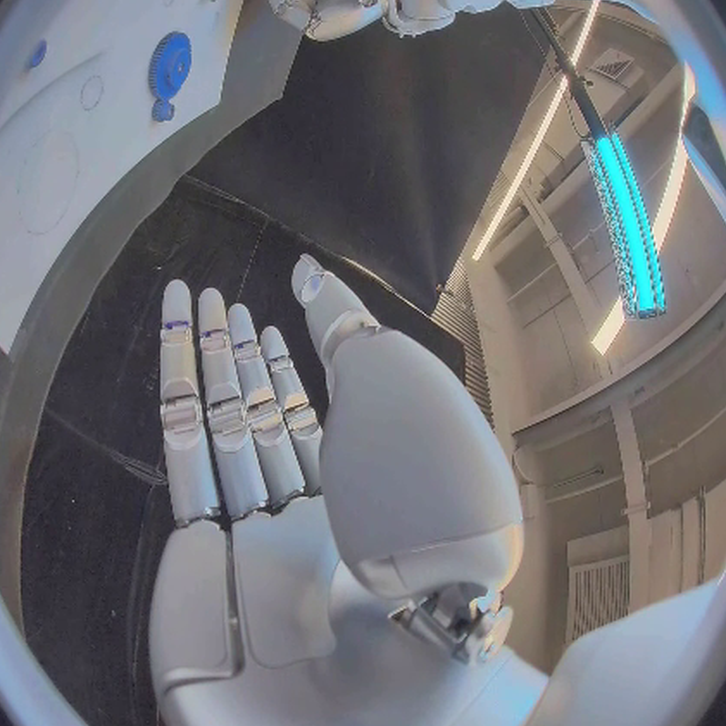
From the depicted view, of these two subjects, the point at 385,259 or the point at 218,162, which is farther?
the point at 385,259

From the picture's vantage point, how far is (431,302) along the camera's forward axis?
1.339 m

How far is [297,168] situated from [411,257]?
660mm

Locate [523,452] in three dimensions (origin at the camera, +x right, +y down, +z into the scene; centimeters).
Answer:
(120.8, 54.4, 147.5)

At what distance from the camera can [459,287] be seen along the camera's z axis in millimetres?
1748

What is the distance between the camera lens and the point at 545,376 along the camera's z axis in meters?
1.992

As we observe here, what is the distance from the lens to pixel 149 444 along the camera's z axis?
1.512ft

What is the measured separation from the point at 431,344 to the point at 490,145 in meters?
0.933

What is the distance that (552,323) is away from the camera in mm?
2135

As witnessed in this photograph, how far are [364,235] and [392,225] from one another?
0.145 m

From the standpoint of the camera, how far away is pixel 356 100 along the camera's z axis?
71.8 cm

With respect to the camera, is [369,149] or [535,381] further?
[535,381]

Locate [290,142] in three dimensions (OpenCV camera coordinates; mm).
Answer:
(-285, -711, 744)

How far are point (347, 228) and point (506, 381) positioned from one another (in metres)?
1.573

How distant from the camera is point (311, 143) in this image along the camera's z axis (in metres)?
0.772

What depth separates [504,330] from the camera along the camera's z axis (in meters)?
2.060

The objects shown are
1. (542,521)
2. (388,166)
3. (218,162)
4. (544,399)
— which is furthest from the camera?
(544,399)

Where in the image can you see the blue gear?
[169, 66]
